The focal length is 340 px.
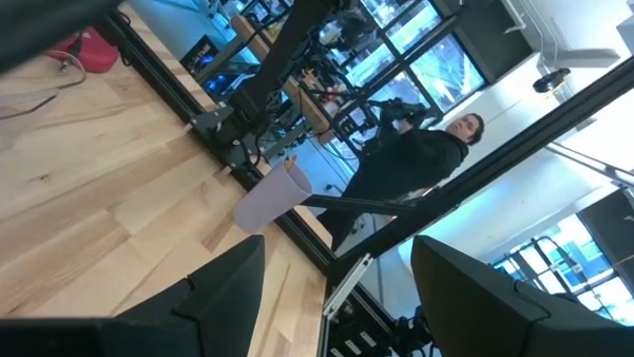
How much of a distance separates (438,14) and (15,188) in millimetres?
4417

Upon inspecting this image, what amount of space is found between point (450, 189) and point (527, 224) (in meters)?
3.866

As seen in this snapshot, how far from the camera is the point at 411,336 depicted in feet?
2.486

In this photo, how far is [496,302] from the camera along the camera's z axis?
67 millimetres

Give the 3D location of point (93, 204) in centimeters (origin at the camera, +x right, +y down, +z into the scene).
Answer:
(-25.2, 2.9, 37.9)

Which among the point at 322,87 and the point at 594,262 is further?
the point at 594,262

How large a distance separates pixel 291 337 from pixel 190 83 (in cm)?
59.2

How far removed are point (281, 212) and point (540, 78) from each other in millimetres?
4303

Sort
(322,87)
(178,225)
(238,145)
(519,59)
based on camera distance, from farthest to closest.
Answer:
(519,59)
(322,87)
(238,145)
(178,225)

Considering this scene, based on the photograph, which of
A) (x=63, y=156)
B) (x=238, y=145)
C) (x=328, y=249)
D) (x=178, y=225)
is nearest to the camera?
(x=63, y=156)

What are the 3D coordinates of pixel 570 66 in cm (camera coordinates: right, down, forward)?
(266.0, -118.1, 359.9)

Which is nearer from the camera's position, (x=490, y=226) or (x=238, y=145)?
(x=238, y=145)

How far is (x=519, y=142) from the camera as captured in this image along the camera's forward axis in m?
0.597

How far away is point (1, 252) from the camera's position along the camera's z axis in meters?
0.279

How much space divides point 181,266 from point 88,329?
43.0cm

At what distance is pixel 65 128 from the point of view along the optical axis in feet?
1.367

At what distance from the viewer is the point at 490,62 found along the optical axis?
13.647ft

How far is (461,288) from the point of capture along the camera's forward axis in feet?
0.258

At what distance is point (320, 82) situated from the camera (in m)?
2.405

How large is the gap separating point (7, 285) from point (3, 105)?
8.45 inches

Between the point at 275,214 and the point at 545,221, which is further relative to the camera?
the point at 545,221

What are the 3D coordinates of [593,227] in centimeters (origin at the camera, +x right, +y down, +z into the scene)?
(336.1, 59.7, 412.4)

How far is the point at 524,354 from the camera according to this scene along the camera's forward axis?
6.0cm
